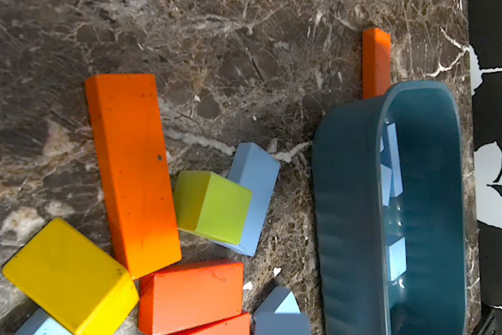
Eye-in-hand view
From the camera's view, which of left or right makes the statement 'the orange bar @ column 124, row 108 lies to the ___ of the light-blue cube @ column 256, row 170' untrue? right
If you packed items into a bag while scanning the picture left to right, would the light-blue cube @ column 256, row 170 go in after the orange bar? yes
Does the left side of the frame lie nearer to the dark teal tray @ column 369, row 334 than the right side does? no
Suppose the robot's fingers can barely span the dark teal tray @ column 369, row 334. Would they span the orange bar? yes
